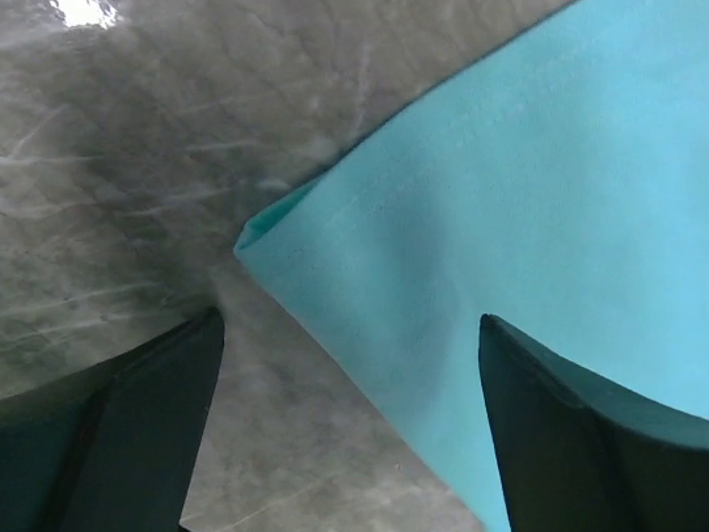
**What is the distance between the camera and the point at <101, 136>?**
0.118 meters

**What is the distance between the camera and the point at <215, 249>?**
0.140 meters

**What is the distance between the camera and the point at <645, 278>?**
0.189 meters

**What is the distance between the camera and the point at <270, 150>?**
0.129 meters

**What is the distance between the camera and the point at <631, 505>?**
0.061 meters

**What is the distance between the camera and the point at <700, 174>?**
0.168 meters

